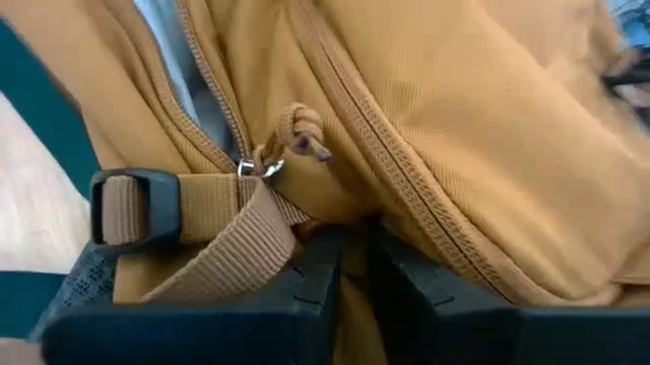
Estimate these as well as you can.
The spot at [117, 132] or the spot at [388, 256], farther from camera?
spot at [117, 132]
Estimate the distance from the camera to the spot at [126, 130]. Answer in centimetres. Digits only.
10.5
The spot at [222, 221] is how far from the camera in centimetres? Digits only.
10.0
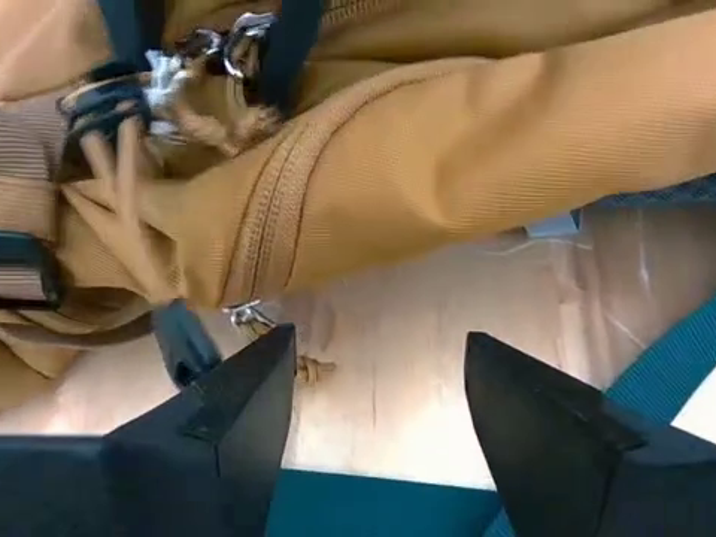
The spot at [586, 236] or the side zipper @ [263, 224], farther from camera?
spot at [586, 236]
Estimate the distance from the camera to the spot at [564, 479]. Answer in centimetres. Digits only.
6.8
The spot at [415, 410] is how far from the camera in centimetres? Digits only.
16.8
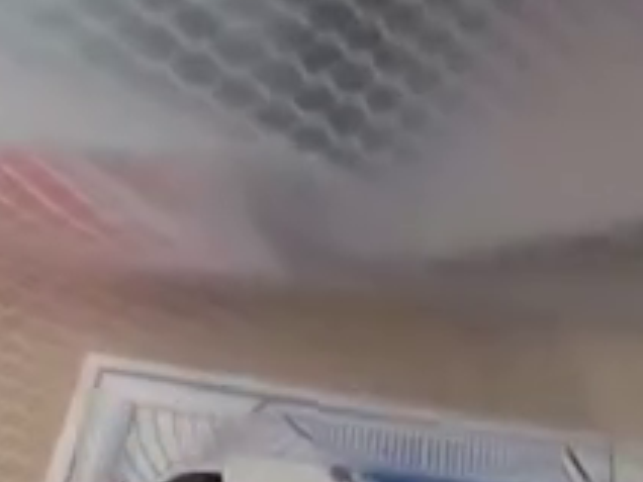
Estimate the distance from the camera to the spot at [232, 250]. Answer in centimetres. Digits only.
16.4
The spot at [395, 383] is how far from the camera in centimetres? Digits only.
15.5
